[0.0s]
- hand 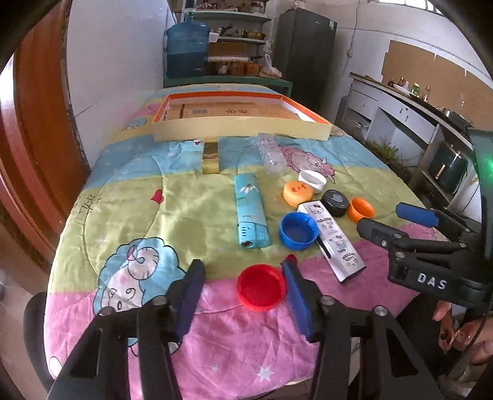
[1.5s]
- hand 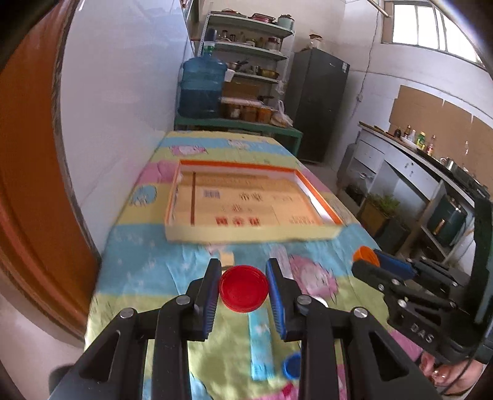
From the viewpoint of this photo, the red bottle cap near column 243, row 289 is 108 mm away.
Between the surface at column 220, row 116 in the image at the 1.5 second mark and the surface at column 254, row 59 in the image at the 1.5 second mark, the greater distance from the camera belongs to the surface at column 254, row 59 in the image at the 1.5 second mark.
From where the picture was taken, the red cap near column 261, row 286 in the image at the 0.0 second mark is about 112 mm away.
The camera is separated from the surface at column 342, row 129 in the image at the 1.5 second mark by 2031 mm.
